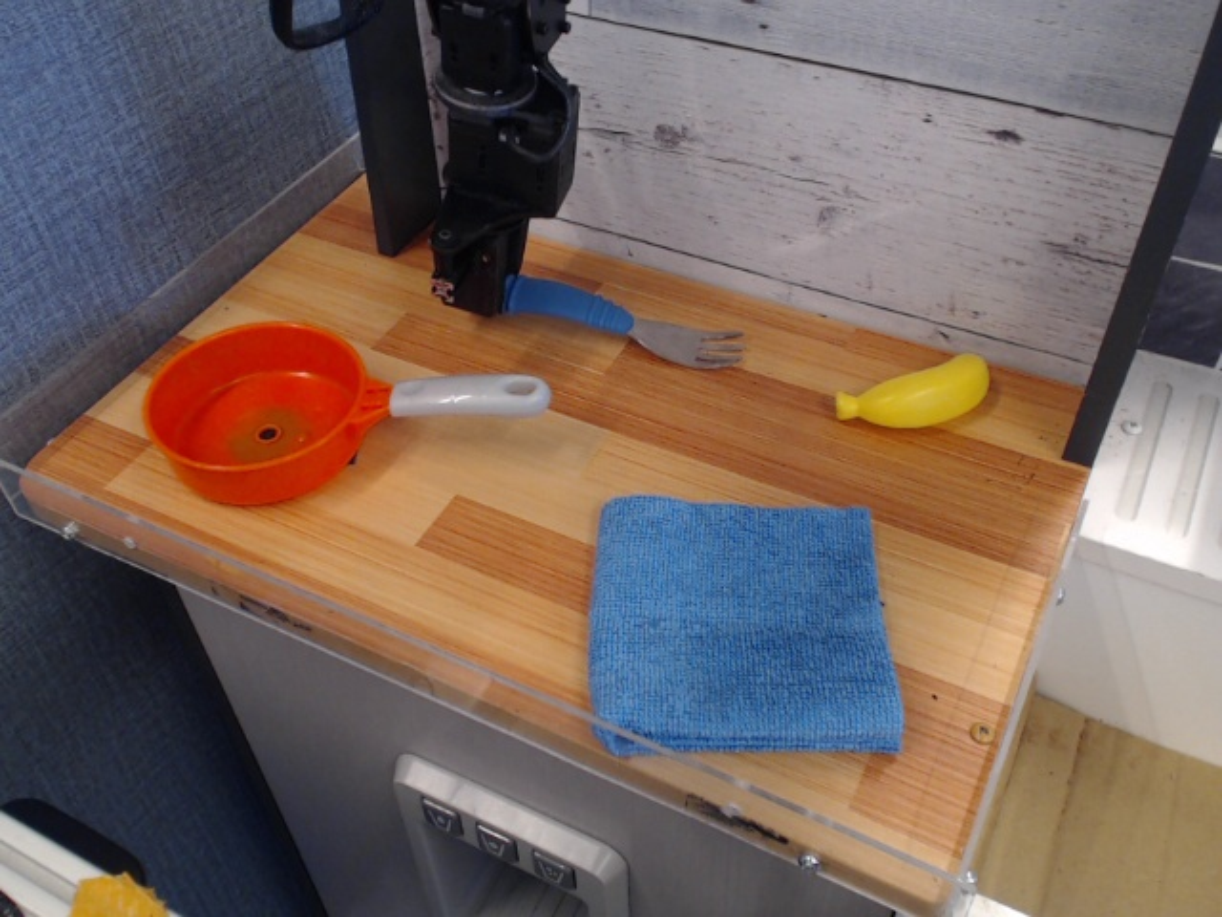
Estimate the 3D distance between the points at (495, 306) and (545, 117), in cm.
9.9
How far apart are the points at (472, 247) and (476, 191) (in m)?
0.023
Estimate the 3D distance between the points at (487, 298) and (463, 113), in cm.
8.9
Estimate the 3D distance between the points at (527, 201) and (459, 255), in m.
0.036
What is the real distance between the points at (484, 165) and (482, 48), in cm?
5.0
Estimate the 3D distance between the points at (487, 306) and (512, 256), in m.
0.040
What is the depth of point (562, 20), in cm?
45.0
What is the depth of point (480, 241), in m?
0.481
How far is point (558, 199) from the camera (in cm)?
47.6
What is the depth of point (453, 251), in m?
0.457
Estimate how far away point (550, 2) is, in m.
0.430
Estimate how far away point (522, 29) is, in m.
0.432
